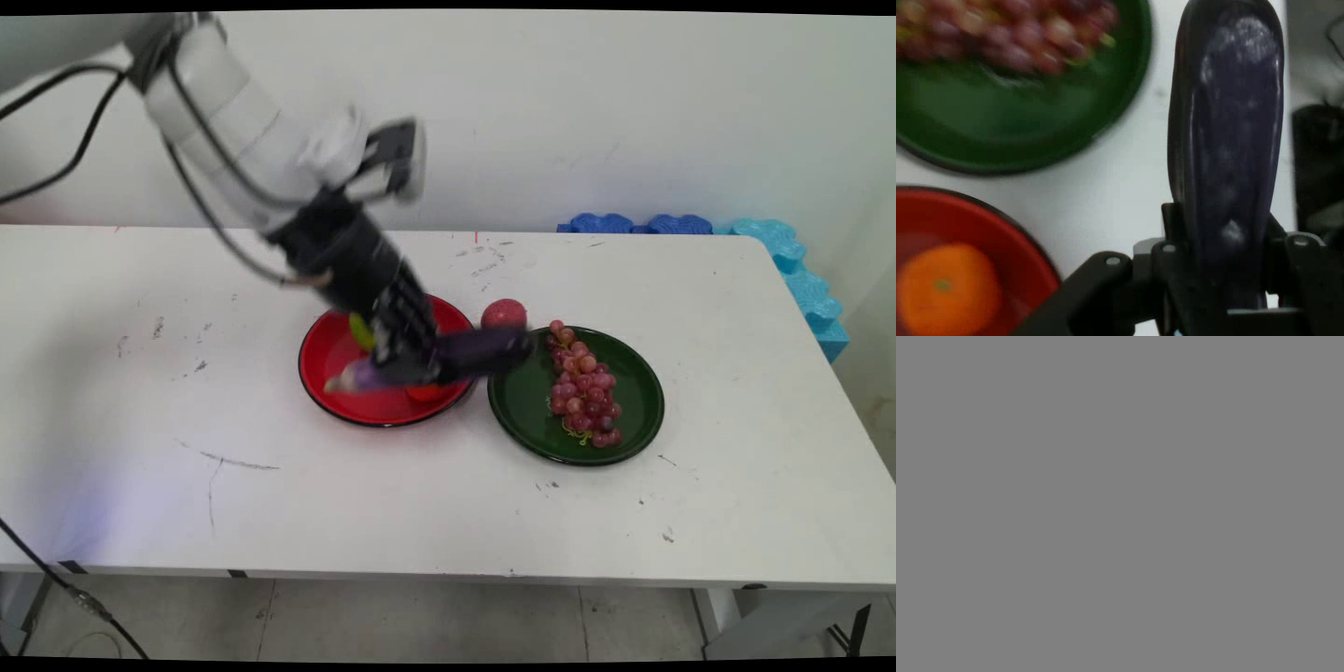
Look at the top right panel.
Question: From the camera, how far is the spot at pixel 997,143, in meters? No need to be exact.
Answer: 0.38 meters

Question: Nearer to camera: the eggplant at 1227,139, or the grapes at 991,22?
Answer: The eggplant

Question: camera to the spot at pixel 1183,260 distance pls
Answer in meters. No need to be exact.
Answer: 0.14 meters

